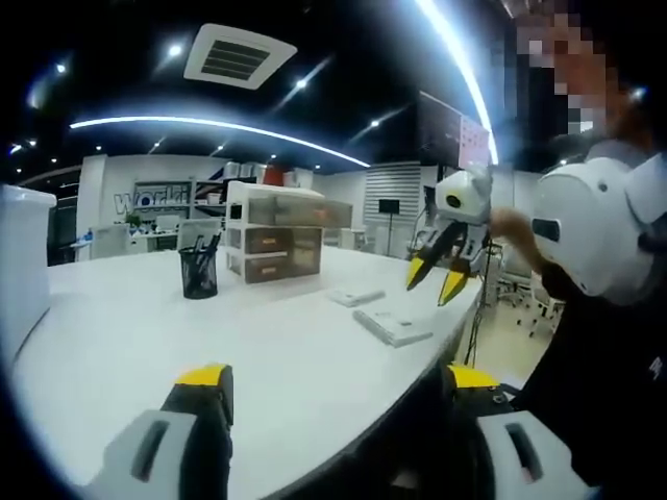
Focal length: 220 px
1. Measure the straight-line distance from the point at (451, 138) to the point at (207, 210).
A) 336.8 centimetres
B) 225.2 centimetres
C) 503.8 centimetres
C)
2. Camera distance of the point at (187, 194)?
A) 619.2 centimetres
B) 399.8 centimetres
B)
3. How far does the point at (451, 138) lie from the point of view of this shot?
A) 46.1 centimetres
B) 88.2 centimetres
B)
